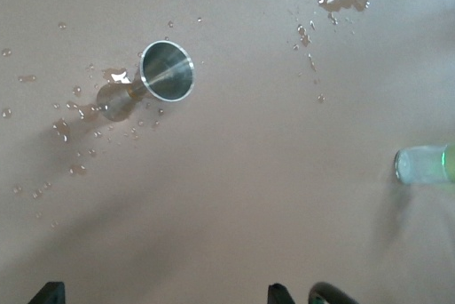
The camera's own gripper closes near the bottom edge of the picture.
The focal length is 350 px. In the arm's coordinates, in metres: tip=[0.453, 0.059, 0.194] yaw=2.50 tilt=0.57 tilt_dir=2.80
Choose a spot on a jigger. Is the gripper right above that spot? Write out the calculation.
Jigger: pixel (166, 66)
Where the gripper would land: (71, 251)
Offset right in the picture ≈ 0.054 m
Offset up in the picture ≈ 0.159 m
Picture right, in the arm's axes = (cos(yaw), sin(yaw)) = (cos(2.50), sin(2.50)) = (-0.801, 0.598)
Picture up, in the arm's axes = (-sin(yaw), cos(yaw)) = (-0.598, -0.801)
Move = offset right · picture right + offset up · picture up = 0.054 · (-0.801, 0.598) + 0.159 · (-0.598, -0.801) = (-0.138, -0.095) m
New position = tip + move = (0.453, 0.059) + (-0.138, -0.095) = (0.315, -0.036) m
Distance to move = √((-0.138)² + (-0.095)²) = 0.168 m
Lined up (within 0.02 m)? 0.168 ≥ 0.02, so no
